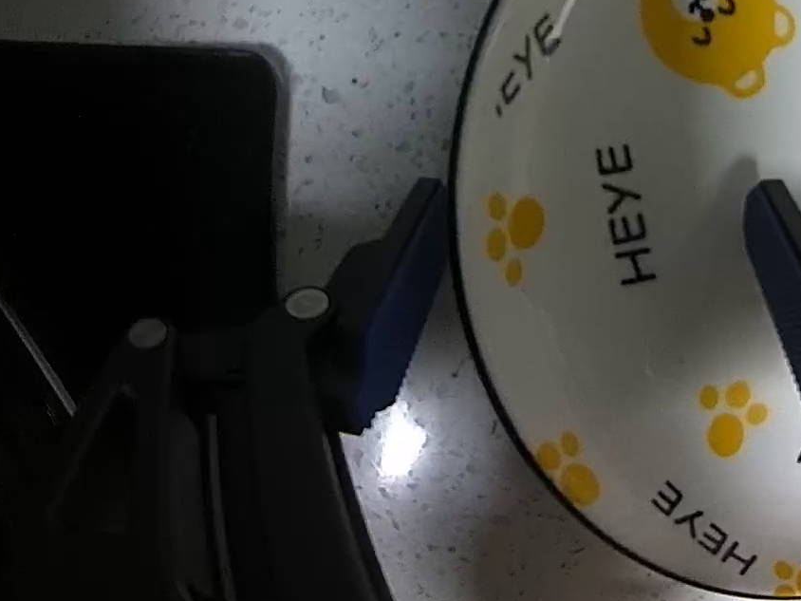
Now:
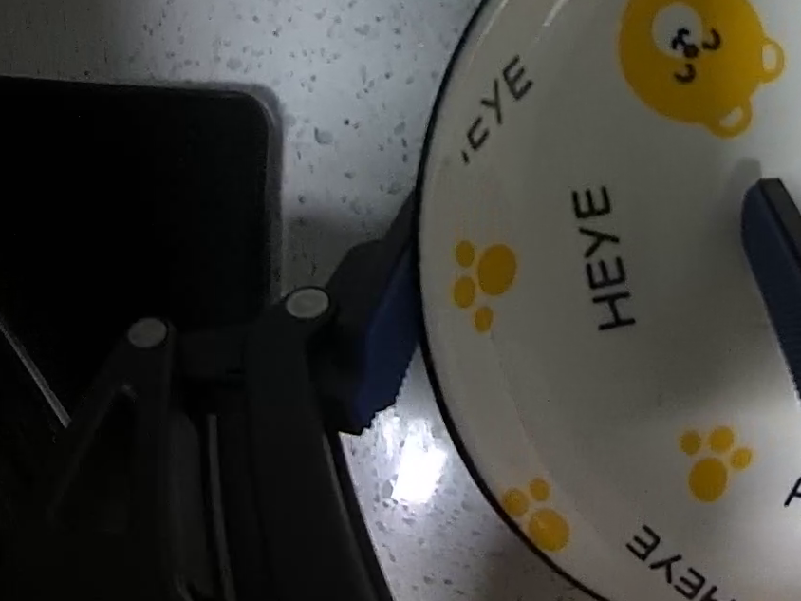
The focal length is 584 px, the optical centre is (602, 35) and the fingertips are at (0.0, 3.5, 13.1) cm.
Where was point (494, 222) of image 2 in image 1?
[524, 175]
